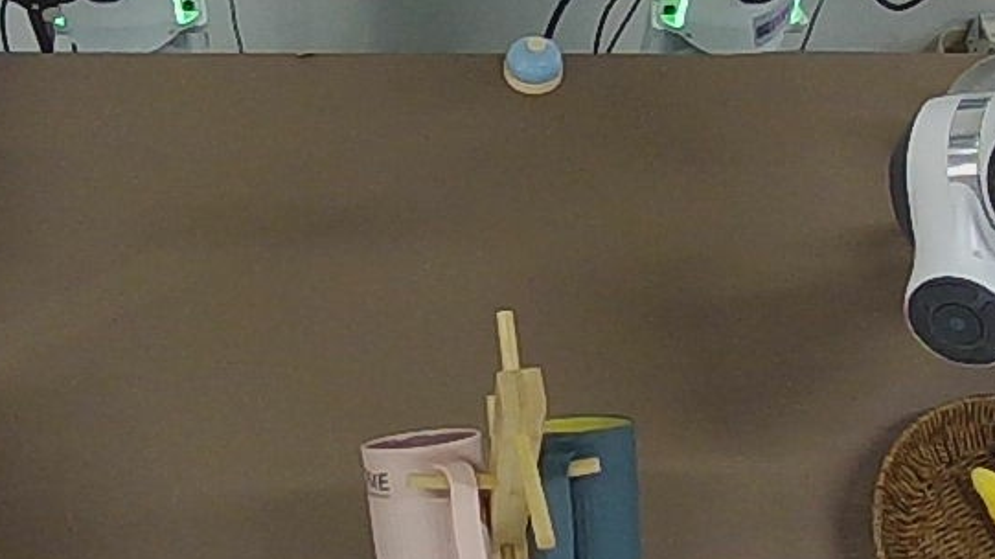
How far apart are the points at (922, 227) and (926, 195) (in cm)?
2.1
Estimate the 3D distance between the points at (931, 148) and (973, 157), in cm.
2.9
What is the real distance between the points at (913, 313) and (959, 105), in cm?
14.4
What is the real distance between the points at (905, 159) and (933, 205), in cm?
3.8
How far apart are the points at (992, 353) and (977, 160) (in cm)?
12.9
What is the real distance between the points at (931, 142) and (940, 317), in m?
0.12
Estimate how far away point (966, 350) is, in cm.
75.5
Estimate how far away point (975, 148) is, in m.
0.74
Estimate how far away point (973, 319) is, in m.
0.74
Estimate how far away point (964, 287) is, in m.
0.73
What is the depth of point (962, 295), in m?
0.74
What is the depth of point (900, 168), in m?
0.78
